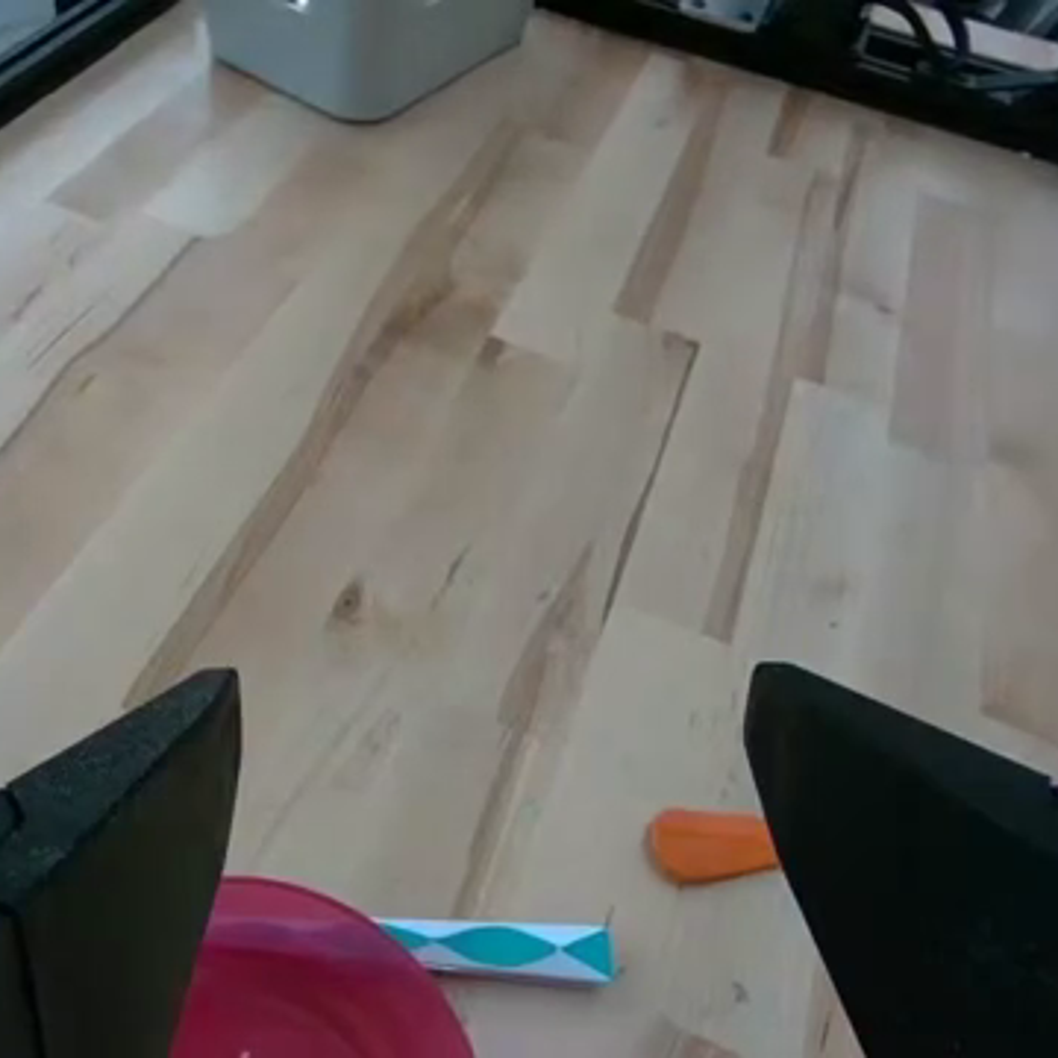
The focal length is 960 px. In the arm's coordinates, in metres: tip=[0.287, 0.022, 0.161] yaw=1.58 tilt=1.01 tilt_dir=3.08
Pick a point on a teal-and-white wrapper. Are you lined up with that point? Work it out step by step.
Teal-and-white wrapper: pixel (498, 950)
Spot straight below the gripper: (386, 1001)
Offset right in the image ≈ 0.031 m
Offset up in the image ≈ 0.016 m
Image right, in the arm's axes = (cos(yaw), sin(yaw)) = (cos(1.58), sin(1.58)) = (-0.009, 1.000)
Image up, in the arm's axes = (-sin(yaw), cos(yaw)) = (-1.000, -0.009)
Move = offset right * image right + offset up * image up = 0.031 * (-0.009, 1.000) + 0.016 * (-1.000, -0.009) = (-0.016, 0.031) m
Target = tip + move = (0.287, 0.022) + (-0.016, 0.031) = (0.271, 0.053) m
Length of the move = sqrt((-0.016)^2 + 0.031^2) = 0.035 m
Lined up (within 0.02 m)? 0.035 >= 0.02, so no
